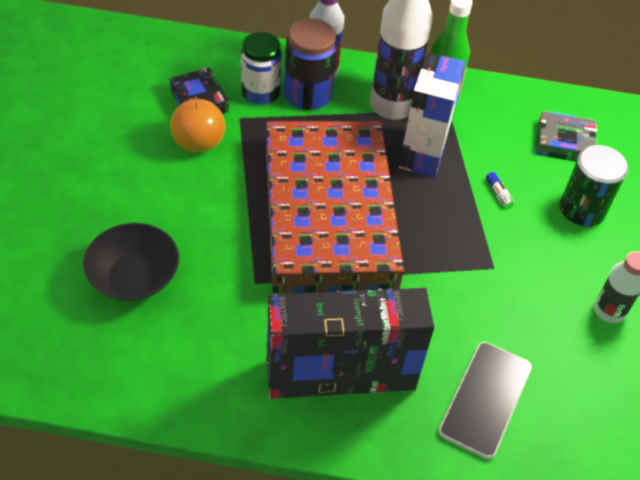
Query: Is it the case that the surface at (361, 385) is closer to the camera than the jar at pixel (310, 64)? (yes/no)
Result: Yes.
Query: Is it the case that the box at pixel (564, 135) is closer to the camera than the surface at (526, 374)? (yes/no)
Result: No.
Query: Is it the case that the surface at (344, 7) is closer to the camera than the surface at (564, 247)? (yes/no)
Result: No.
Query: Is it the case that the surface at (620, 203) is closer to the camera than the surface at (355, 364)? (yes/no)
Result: No.
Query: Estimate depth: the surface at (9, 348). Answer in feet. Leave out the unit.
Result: 4
